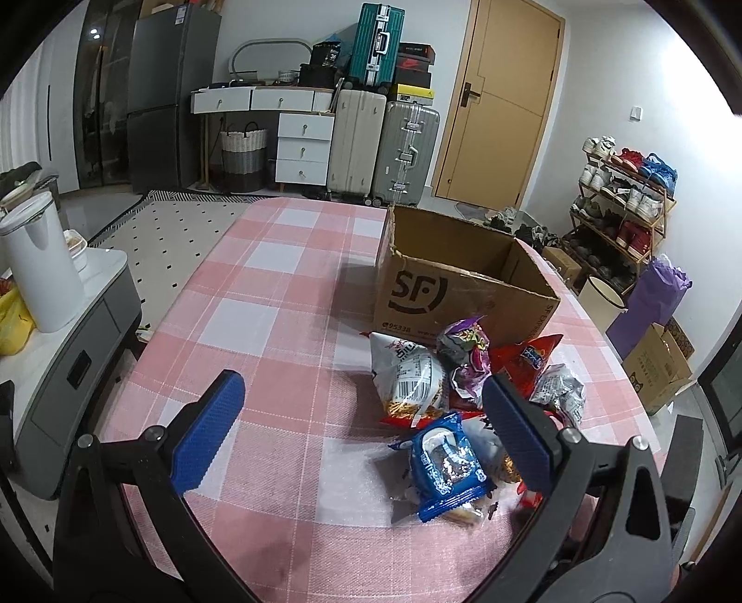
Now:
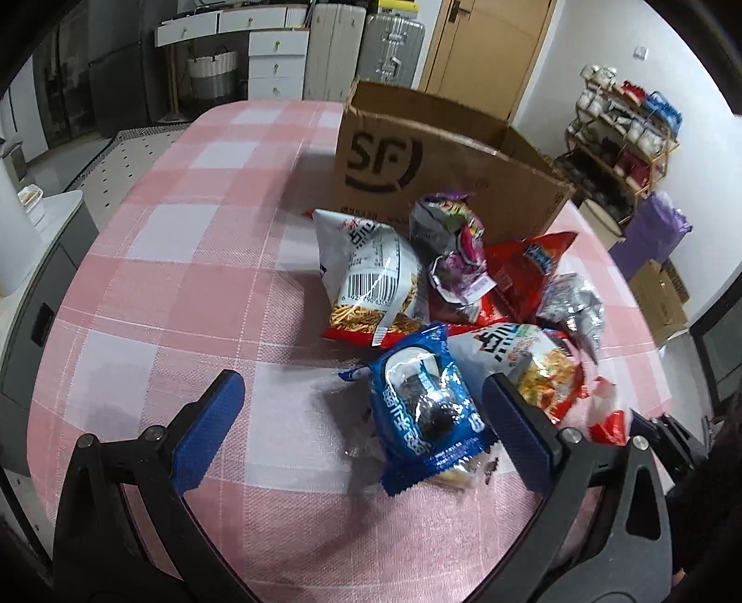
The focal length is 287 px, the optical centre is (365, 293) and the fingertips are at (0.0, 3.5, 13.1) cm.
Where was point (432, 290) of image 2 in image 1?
[452, 390]
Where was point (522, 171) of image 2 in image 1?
[520, 293]
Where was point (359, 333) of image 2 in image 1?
[404, 419]
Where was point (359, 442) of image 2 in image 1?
[399, 492]
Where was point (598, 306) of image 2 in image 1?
[580, 388]
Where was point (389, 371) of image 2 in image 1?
[424, 443]
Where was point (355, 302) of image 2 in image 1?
[403, 400]
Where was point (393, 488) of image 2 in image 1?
[425, 516]
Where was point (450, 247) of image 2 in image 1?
[465, 361]
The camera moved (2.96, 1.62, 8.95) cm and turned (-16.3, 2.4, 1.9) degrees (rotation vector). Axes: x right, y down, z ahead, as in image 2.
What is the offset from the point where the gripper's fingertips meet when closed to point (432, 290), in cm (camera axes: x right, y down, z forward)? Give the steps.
Same point in image 1: (452, 390)
Lens distortion: too large to triangulate
Depth by eye ≈ 19.4 cm
Right of the camera = (x − centre x) × depth ÷ focal length = (432 − 365) × 19.4 ÷ 287 = 4.5 cm
Down from the camera = (y − centre y) × depth ÷ focal length = (290 − 293) × 19.4 ÷ 287 = -0.2 cm
Offset = (right, down, depth) − fingertips = (4.5, -0.2, 19.4) − (0.0, 3.5, 13.1) = (4.5, -3.7, 6.3) cm
Between the fingers? no
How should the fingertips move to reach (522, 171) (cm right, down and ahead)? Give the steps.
Same point in image 1: (520, 293)
Lens distortion: too large to triangulate
Depth by eye ≈ 21.3 cm
Right of the camera ≈ 14.1 cm
Down from the camera ≈ -11.0 cm
Offset = (right, down, depth) − fingertips = (14.1, -11.0, 21.3) − (0.0, 3.5, 13.1) = (14.1, -14.5, 8.2) cm
Between the fingers? no
